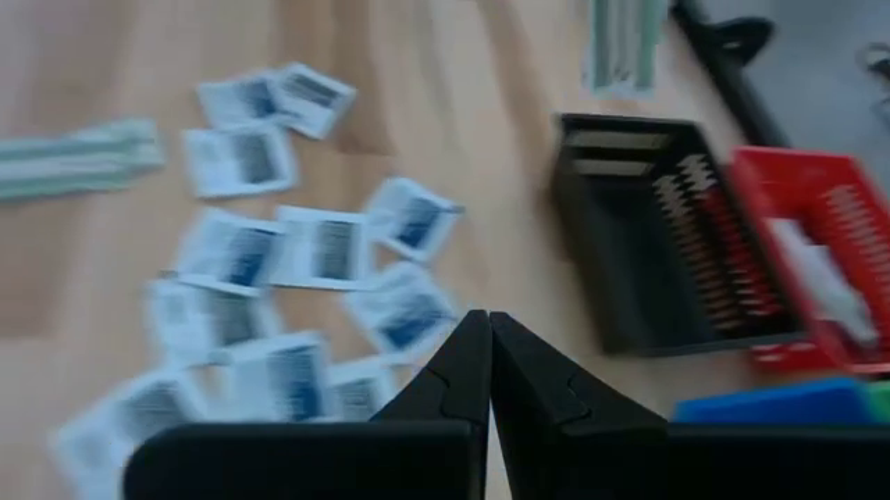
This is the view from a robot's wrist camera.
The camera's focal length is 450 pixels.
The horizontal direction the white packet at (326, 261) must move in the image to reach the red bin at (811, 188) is right.
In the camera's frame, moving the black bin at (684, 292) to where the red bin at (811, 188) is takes 0.112 metres to the right, 0.075 metres up and 0.031 metres forward.
